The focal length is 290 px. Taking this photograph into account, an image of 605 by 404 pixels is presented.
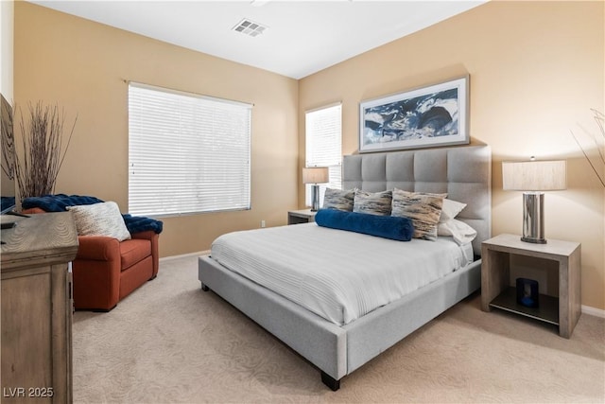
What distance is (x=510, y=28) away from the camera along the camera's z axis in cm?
278

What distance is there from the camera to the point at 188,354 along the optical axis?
1.89 meters

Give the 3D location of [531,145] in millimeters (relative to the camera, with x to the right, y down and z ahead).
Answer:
(2120, -525, 2688)

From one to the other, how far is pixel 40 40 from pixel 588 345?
5513mm

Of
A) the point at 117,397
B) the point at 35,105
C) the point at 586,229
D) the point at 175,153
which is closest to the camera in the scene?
the point at 117,397

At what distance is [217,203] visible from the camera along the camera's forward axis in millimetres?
4391

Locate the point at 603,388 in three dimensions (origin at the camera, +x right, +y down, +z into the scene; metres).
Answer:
(1.64, 1.01, 1.58)

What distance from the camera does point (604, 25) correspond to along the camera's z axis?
231cm

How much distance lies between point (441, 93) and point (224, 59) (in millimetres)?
3071

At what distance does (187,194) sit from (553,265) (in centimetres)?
420

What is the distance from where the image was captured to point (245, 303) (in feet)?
7.15

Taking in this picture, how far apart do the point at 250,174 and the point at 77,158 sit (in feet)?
7.24

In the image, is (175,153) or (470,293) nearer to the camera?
(470,293)

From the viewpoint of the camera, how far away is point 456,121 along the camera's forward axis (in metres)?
3.18

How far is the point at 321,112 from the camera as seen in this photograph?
482 centimetres

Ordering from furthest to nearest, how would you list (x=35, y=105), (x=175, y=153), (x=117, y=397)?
1. (x=175, y=153)
2. (x=35, y=105)
3. (x=117, y=397)

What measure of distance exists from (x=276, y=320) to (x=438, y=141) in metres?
2.66

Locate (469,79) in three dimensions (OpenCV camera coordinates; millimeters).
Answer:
(1764, -1299, 3072)

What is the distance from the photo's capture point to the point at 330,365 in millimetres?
1524

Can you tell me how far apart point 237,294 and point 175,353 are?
1.84ft

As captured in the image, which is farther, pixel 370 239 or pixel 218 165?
pixel 218 165

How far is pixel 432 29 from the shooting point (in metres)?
3.35

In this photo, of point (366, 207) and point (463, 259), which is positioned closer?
point (463, 259)
